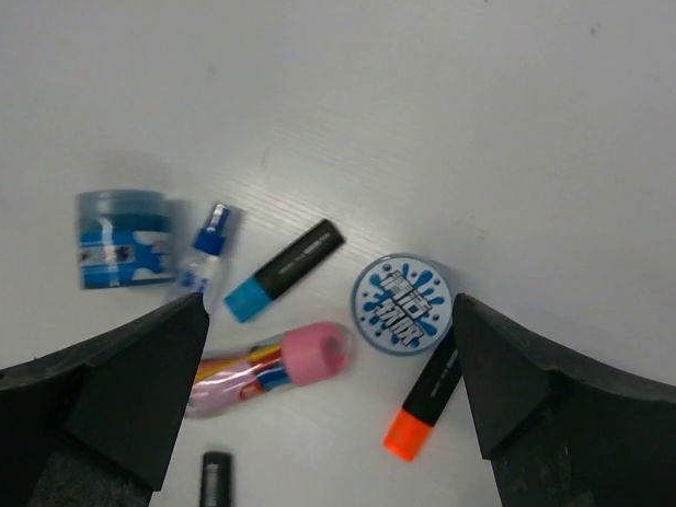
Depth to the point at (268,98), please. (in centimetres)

34.8 centimetres

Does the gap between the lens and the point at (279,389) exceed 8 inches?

yes

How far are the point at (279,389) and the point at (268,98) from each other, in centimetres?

23.5 centimetres

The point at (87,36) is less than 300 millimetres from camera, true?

no

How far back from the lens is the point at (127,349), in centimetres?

9.7 centimetres

